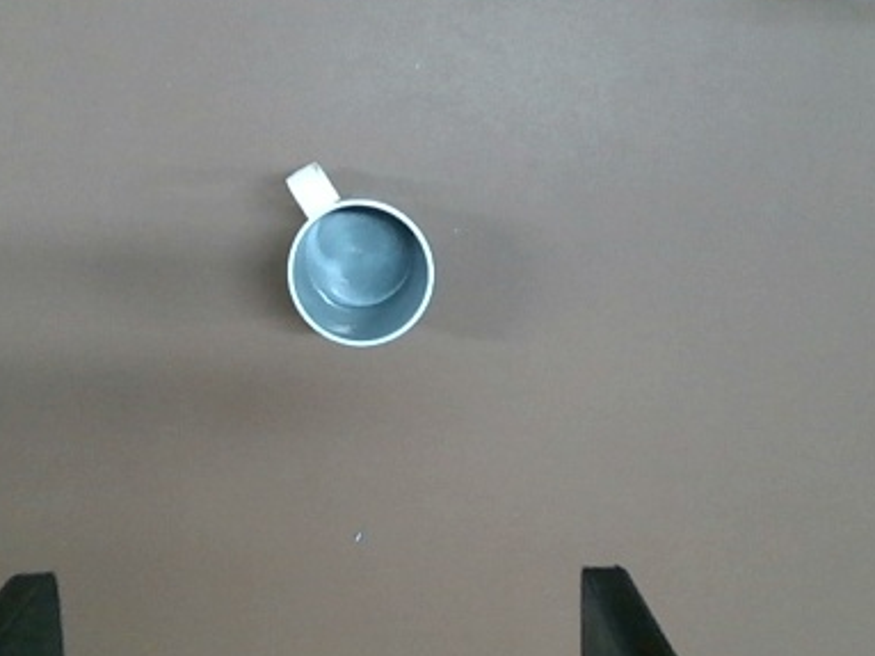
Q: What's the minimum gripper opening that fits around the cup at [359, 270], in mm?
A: 89 mm
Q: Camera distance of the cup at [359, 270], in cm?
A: 59.0 cm
